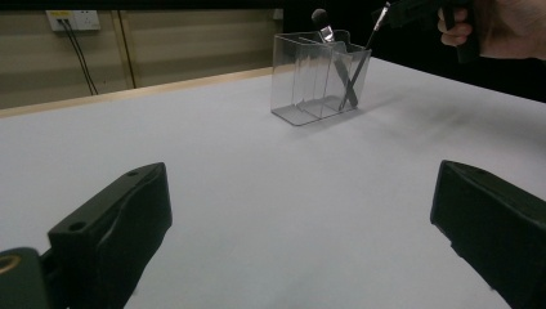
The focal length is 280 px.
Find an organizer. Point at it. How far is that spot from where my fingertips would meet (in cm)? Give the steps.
Where the fingertips would meet: pixel (297, 173), depth ~ 11.4 cm
Organizer: pixel (313, 93), depth ~ 34.3 cm
Ahead = object depth - fingertip depth = 34.3 - 11.4 = 22.9 cm
Right of the fingertips ~ 4.0 cm
Down from the fingertips ~ -8.3 cm
Total distance = sqrt(ahead**2 + right**2 + down**2) = sqrt(22.9**2 + 4.0**2 + (-8.3)**2) = 24.7 cm
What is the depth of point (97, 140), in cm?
29.8
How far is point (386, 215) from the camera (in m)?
0.230
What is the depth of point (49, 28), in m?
1.085
